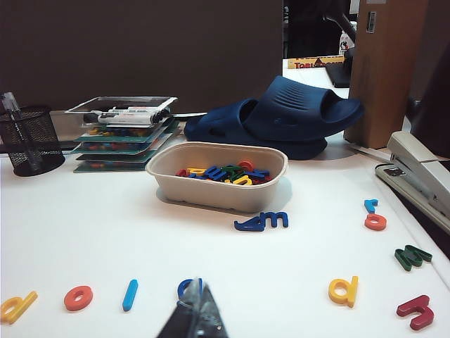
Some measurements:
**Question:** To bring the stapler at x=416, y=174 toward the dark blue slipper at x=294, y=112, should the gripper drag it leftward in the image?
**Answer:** yes

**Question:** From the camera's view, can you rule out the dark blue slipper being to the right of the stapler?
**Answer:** yes

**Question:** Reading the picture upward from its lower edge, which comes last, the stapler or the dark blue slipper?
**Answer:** the dark blue slipper

